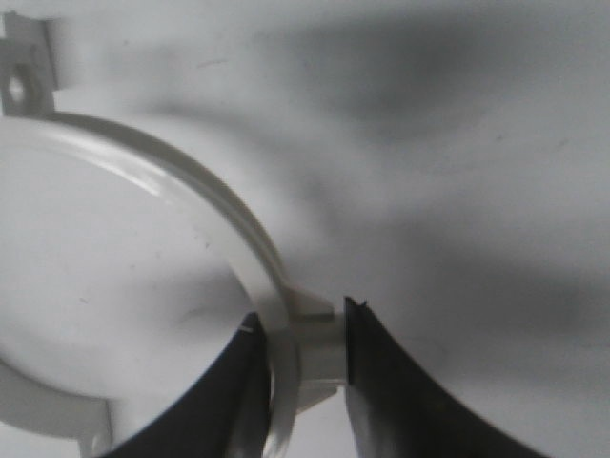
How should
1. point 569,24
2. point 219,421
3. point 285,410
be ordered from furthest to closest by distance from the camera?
point 569,24 > point 285,410 > point 219,421

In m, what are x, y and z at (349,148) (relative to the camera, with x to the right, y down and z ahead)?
(0.016, -0.023, 0.155)

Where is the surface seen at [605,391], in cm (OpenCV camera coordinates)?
(10.8, 6.2, 16.8)

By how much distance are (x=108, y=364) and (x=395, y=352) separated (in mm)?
127

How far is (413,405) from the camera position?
72 millimetres

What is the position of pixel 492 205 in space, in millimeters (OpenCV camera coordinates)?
(63, -4, 156)

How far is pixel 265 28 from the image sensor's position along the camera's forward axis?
0.15 m

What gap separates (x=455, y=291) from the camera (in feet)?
0.54

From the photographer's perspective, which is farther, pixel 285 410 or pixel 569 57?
pixel 569 57

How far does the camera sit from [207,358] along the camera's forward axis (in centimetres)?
17.4

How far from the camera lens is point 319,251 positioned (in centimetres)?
16.3

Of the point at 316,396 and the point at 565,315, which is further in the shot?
the point at 565,315

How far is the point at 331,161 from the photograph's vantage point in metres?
0.16

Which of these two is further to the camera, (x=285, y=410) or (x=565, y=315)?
(x=565, y=315)

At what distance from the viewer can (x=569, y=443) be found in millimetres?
174

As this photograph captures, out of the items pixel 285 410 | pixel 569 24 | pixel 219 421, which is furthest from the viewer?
pixel 569 24

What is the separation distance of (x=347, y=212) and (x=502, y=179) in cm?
5.2

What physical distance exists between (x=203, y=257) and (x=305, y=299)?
2.48 inches

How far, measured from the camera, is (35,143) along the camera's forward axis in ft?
0.33

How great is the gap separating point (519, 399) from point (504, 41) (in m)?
0.12

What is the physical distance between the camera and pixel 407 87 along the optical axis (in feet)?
0.49

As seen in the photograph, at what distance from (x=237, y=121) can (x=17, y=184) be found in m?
0.08

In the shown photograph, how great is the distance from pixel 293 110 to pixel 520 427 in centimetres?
14.1
